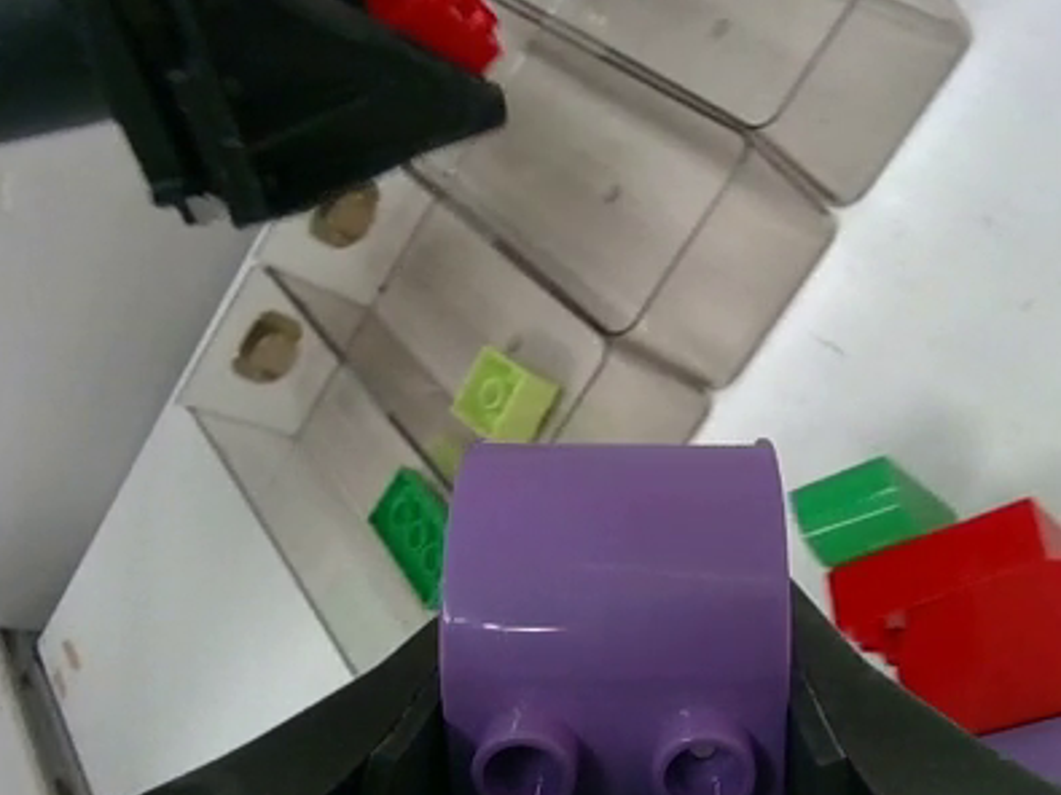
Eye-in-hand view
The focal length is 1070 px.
If the purple round-backed plastic brick at x=611, y=570 is pushed straight away from the small red two-stud plastic brick at x=428, y=4, which way does the purple round-backed plastic brick at x=611, y=570 slide in the image, left or right? Format: JSON
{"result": "right"}
Suppose the frame were flipped horizontally; would the green brick at x=863, y=508 then be rightward of the purple round-backed plastic brick at x=611, y=570? Format: JSON
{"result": "no"}
If this were one lens of a stereo pair, which would show the larger disparity between left and right images: the purple round-backed plastic brick at x=611, y=570 or the green brick at x=863, y=508? Format: JSON
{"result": "the purple round-backed plastic brick"}
If someone named the wrong side of the small red two-stud plastic brick at x=428, y=4 for the green brick at x=863, y=508 from the camera's view, which side would the error say: right or left? Format: JSON
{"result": "left"}
